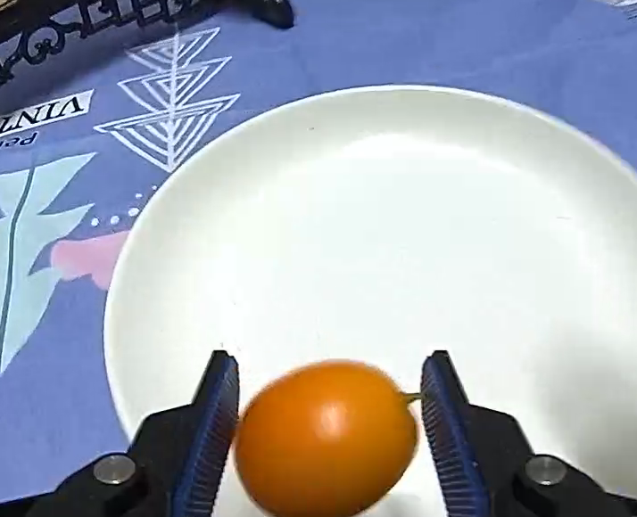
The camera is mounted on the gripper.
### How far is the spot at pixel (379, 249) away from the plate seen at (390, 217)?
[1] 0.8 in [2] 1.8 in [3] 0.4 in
1

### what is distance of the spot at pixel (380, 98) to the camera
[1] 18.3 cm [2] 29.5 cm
2

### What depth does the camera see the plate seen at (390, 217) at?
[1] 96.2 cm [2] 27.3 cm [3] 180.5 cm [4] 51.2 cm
2

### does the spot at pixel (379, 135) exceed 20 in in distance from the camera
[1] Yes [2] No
2

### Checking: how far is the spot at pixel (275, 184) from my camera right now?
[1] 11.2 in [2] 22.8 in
1

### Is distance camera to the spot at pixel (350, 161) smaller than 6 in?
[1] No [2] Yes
1

